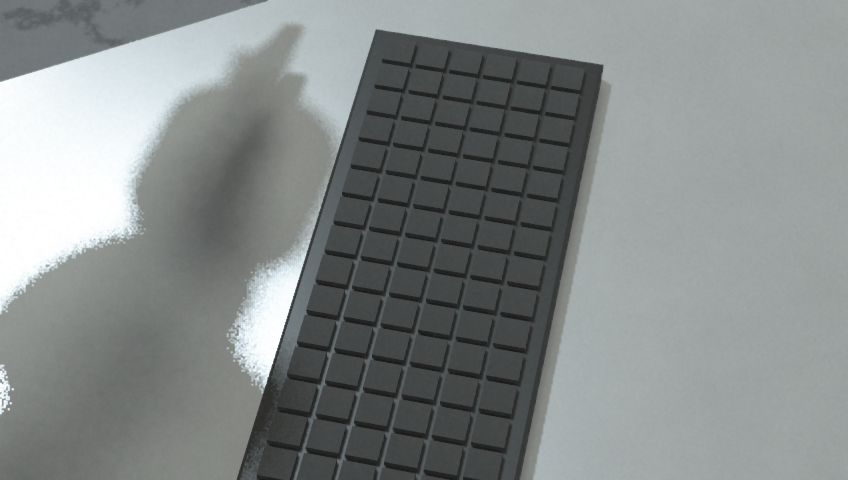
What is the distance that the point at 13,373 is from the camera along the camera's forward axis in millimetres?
893

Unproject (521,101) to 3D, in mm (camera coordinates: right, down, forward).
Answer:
(53, -75, 974)

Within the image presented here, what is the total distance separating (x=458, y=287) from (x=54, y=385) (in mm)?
207

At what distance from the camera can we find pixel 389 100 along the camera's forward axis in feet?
3.20

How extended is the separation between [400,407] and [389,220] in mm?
112

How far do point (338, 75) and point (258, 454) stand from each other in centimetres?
25.3

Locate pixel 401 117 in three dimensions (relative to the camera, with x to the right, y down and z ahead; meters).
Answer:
(-0.012, -0.066, 0.970)

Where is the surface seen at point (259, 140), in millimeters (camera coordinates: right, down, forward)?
(-90, -54, 980)

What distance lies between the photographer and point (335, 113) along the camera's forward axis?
3.254ft

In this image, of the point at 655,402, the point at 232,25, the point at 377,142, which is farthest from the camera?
the point at 232,25

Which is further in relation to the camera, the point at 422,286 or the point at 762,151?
the point at 762,151

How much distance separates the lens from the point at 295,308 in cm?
89.8

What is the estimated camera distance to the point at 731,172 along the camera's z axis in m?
0.97

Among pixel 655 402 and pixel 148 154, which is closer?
pixel 655 402

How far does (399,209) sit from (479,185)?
1.76 inches

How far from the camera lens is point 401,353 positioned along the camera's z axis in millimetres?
879

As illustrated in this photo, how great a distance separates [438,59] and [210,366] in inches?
8.74

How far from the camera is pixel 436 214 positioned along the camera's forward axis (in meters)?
0.93

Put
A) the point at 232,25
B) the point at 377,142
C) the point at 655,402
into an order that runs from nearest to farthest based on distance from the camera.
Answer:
the point at 655,402, the point at 377,142, the point at 232,25

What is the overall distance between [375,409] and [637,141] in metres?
0.23

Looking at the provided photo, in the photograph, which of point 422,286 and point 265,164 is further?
point 265,164

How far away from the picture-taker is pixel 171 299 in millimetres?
919

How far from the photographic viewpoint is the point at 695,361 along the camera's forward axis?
89.6 centimetres
